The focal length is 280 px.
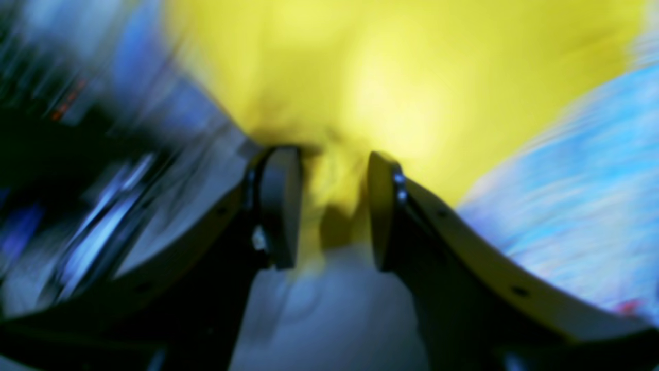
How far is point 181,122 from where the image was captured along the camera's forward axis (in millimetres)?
113

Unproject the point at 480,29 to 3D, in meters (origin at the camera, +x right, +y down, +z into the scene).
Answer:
(0.084, -0.088, 0.157)

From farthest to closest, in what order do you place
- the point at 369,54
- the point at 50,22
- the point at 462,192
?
the point at 462,192 → the point at 369,54 → the point at 50,22

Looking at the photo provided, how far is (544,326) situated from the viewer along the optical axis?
45 millimetres

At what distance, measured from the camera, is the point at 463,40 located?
154 millimetres

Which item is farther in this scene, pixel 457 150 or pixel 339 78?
pixel 457 150

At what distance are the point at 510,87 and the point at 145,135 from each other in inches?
7.88

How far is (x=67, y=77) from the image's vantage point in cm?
9.5

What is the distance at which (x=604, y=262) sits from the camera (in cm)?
26.3

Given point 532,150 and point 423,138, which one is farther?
point 532,150

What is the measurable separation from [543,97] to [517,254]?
0.363 feet

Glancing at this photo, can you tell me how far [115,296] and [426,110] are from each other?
5.87 inches

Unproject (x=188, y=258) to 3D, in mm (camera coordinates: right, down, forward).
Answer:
(-32, 16, 63)

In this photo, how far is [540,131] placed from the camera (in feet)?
0.643

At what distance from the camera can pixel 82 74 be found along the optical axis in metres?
0.097

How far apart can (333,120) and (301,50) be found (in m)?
0.033

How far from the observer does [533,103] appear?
186 millimetres

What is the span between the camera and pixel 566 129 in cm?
20.9

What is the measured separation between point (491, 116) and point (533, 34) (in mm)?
55

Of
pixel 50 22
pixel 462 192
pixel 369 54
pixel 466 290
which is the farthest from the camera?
pixel 462 192

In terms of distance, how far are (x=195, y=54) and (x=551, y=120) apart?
22.8 centimetres

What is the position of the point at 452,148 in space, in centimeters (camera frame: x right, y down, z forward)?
(7.2, -2.2, 16.5)

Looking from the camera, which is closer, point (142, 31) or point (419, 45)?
point (142, 31)
